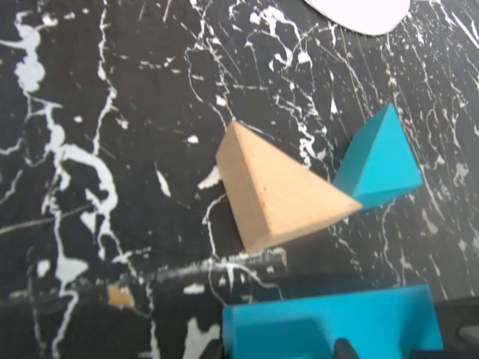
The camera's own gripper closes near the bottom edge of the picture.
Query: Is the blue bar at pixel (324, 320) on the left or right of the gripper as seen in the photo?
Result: right
